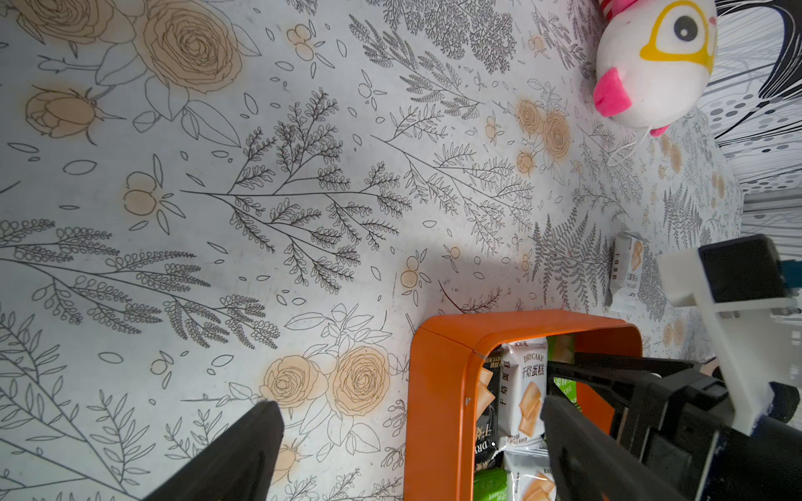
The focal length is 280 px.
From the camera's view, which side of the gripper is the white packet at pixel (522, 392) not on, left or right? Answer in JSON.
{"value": "left"}
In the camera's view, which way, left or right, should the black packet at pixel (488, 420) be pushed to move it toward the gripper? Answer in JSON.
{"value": "left"}
